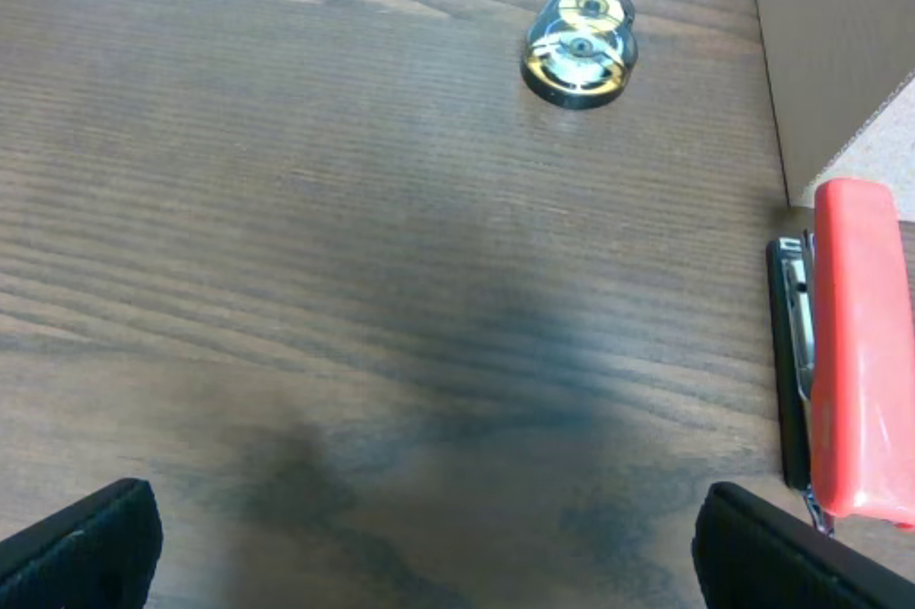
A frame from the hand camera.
<question>After a 0.2 m push forward along its pointing axis, is the end effector still shy of the box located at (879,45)? Answer yes or no.</question>
<answer>No</answer>
<question>the red stapler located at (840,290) less than 0.3 m from the end effector fingertips
Answer yes or no.</question>
<answer>Yes</answer>
<question>What move in the plane at right angles to the fingers makes the tool tip face the box head-on? I need it in meters.</question>
<answer>I'd say 0.145 m right and 0.066 m up.</answer>
